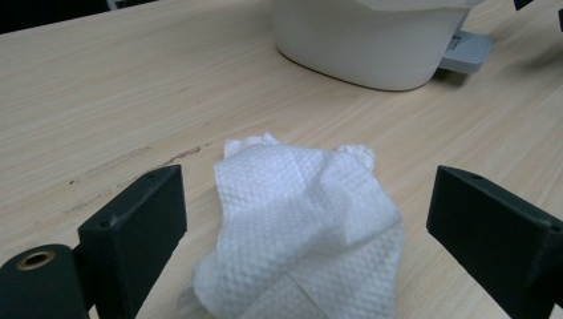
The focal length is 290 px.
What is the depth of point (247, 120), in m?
0.24
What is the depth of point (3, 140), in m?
0.22
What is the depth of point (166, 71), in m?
0.29
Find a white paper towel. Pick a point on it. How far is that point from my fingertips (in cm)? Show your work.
Where the fingertips would meet: at (306, 178), depth: about 11.4 cm
White paper towel: at (325, 237), depth: about 11.8 cm
Ahead = object depth - fingertip depth = 11.8 - 11.4 = 0.4 cm
Right of the fingertips: about 0.9 cm
Down from the fingertips: about 2.4 cm
Straight-line distance = sqrt(ahead^2 + right^2 + down^2) = sqrt(0.4^2 + 0.9^2 + 2.4^2) = 2.6 cm
